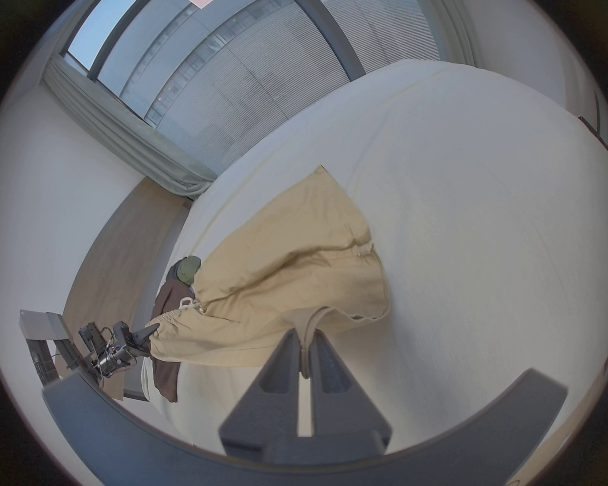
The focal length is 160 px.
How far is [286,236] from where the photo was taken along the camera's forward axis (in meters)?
0.282

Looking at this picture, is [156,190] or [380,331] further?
[156,190]

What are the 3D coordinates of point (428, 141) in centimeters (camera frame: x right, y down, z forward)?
(23.1, -18.6, 22.2)

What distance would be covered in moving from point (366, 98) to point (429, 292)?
0.672m

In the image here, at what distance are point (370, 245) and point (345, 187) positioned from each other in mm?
135

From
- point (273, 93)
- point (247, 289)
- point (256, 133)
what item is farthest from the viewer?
point (256, 133)

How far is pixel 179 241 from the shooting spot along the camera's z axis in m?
0.858

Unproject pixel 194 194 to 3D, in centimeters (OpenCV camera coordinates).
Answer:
(-85.5, -38.7, 112.9)

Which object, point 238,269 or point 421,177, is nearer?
point 421,177

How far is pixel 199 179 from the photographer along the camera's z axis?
3.657 feet

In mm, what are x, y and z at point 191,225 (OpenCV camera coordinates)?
(-651, -106, 848)

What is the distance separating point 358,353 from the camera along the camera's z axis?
0.507ft

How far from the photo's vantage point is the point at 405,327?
14.1 cm

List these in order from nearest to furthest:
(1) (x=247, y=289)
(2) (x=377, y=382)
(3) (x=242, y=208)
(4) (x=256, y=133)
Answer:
(2) (x=377, y=382)
(1) (x=247, y=289)
(3) (x=242, y=208)
(4) (x=256, y=133)

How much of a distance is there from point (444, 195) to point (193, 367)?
23.41 inches

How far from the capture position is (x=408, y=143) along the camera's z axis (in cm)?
24.8

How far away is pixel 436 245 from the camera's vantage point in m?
0.157

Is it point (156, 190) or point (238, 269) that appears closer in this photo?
point (238, 269)

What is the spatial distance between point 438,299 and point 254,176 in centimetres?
67.0

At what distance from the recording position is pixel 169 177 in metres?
0.971

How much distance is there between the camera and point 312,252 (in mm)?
238

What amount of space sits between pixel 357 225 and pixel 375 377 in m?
0.188

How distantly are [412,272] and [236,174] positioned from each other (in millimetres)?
921
